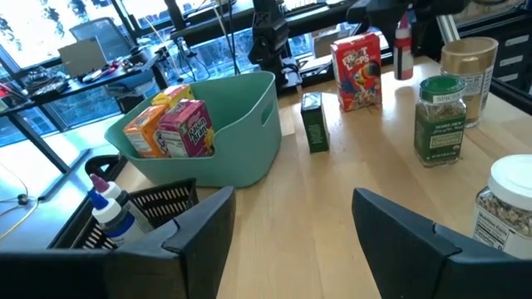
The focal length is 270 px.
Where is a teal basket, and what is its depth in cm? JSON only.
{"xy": [248, 124], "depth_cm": 35.5}
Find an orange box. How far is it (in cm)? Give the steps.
Position in the image: (146, 132)
Opposite edges: (146, 108), (146, 157)
Apparent size = 157 - 108 = 49 px
Real size ≈ 8.2 cm
Distance = focal length · real size / apparent size = 270 · 8.2 / 49 = 45.2 cm
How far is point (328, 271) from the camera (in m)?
0.278
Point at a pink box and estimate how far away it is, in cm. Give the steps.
Position in the image: (187, 136)
Opposite edges: (185, 99), (185, 157)
Apparent size = 157 - 99 = 58 px
Real size ≈ 9.5 cm
Distance = focal length · real size / apparent size = 270 · 9.5 / 58 = 44.2 cm
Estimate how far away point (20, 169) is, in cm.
286.4
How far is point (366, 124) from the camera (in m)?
0.462
